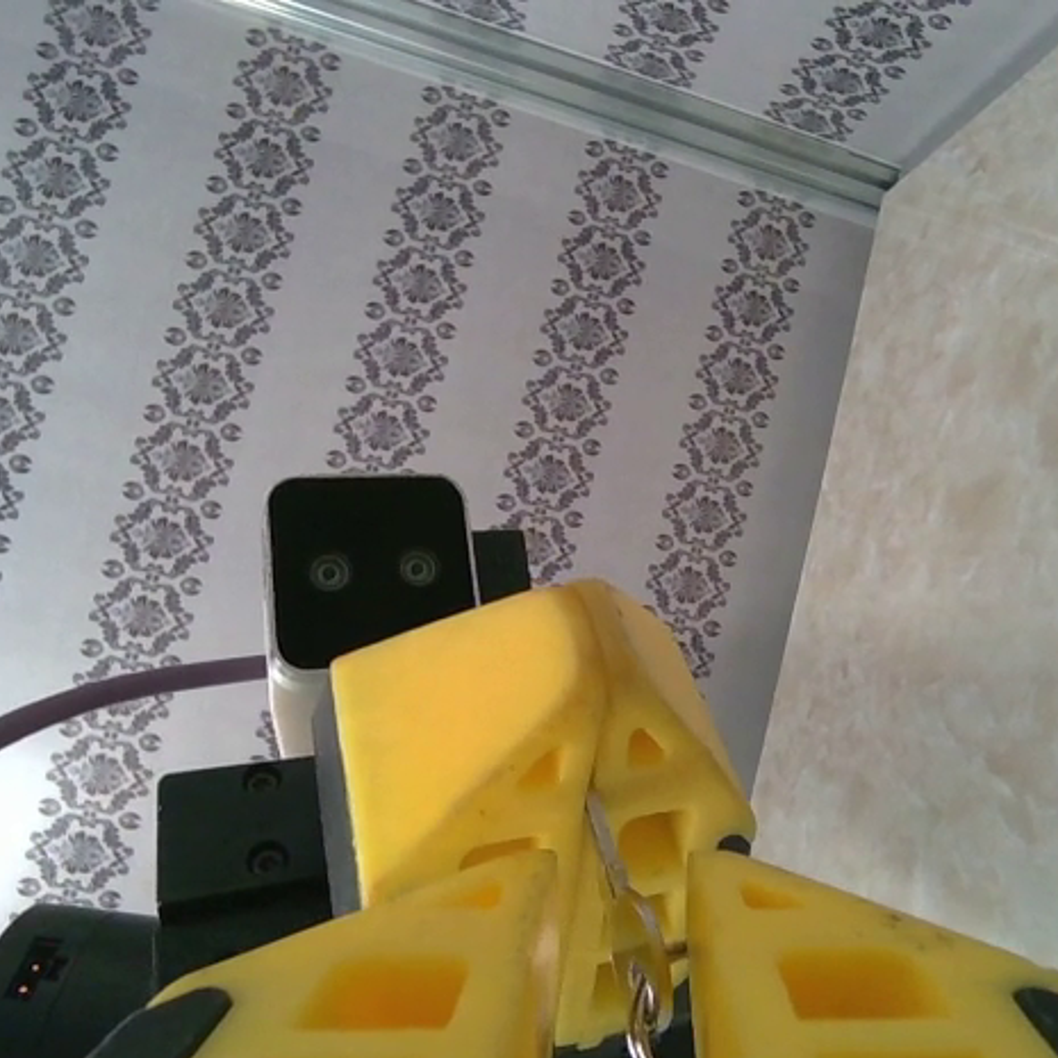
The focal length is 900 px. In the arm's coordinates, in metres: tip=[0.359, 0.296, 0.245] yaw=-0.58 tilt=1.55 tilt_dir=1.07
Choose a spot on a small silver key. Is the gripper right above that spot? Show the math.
Small silver key: pixel (631, 911)
Where the gripper would land: right of the picture
Gap right in the picture ≈ -0.014 m
Gap up in the picture ≈ 0.009 m
Picture right, in the arm's axes = (cos(yaw), sin(yaw)) = (cos(-0.58), sin(-0.58)) = (0.836, -0.548)
Picture up, in the arm's axes = (-sin(yaw), cos(yaw)) = (0.548, 0.836)
Move = gap right × picture right + gap up × picture up = -0.014 × (0.836, -0.548) + 0.009 × (0.548, 0.836) = (-0.007, 0.015) m
Target = tip + move = (0.359, 0.296) + (-0.007, 0.015) = (0.352, 0.311) m
Distance to move = √((-0.007)² + 0.015²) = 0.017 m
Lined up (within 0.02 m)? 0.017 < 0.02, so yes
